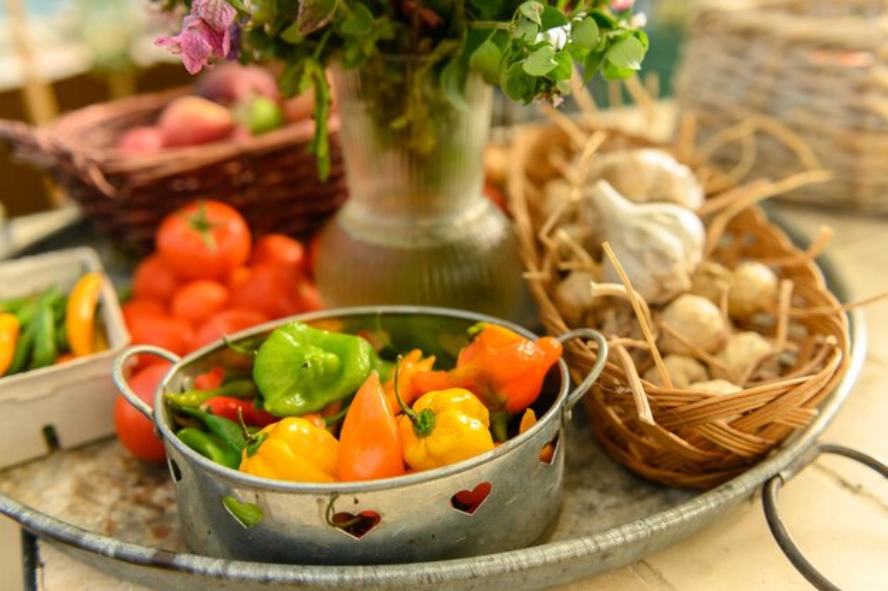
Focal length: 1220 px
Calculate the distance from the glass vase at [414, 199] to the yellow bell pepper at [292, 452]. 20.6 centimetres
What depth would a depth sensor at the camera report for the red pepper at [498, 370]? 60.1 centimetres
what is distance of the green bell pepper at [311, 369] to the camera 60.6 centimetres
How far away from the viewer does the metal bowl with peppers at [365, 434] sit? 56.4 centimetres
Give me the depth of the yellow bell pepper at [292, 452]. 56.7 centimetres
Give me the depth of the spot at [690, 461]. 62.7 centimetres
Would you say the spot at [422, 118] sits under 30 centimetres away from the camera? no
